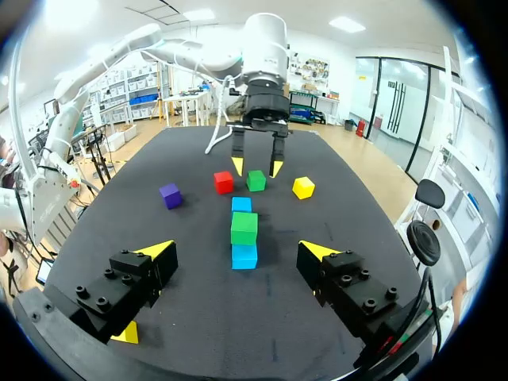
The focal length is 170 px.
Splitting the photo down the middle, which half would be wrong to throw away if the purple cube @ <171, 196> is needed, left or right?
Answer:
left
Were both items moved onto the same ray from the camera without changing their distances, which would be the occluder, the yellow cube @ <304, 186> or the green cube @ <244, 224>?
Answer:
the green cube
The arm must reach the red cube @ <223, 178>, starting from the yellow cube @ <304, 186>; which direction across the image is that, left or right?
Answer:
left
For a viewer looking at a mirror reflection of this photo, which item sits on the right-hand side, the purple cube @ <171, 196> or the yellow cube @ <304, 186>?
Answer:
the purple cube
